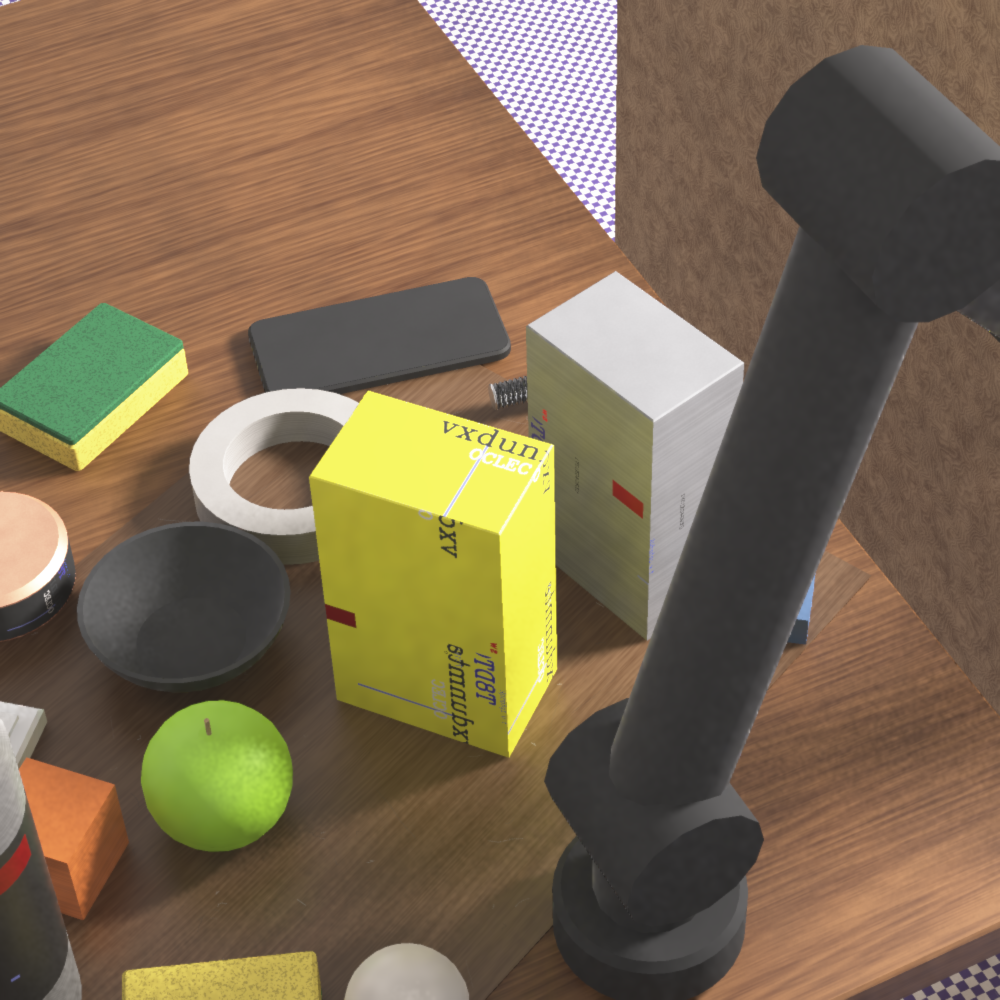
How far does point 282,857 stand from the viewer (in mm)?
1142

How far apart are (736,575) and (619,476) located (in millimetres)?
247

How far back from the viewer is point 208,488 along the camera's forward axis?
50.42 inches

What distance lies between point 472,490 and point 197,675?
0.732 feet

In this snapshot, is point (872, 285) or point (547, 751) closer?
point (872, 285)

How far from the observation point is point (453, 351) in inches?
54.07

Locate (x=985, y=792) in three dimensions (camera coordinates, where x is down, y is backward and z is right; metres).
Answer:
(0.145, -1.158, 0.241)

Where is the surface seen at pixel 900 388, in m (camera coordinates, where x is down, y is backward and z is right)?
(-0.081, -1.688, 0.289)

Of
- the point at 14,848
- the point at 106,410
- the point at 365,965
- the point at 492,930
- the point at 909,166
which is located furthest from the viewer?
the point at 106,410

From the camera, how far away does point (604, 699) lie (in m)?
1.203

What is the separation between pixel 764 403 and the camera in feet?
2.884

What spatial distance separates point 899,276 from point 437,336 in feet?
1.965

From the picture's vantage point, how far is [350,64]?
1.585m

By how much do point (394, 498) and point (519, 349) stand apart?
1.086ft

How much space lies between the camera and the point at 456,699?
3.811ft

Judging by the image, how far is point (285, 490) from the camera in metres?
1.311

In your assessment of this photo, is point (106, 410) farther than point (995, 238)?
Yes
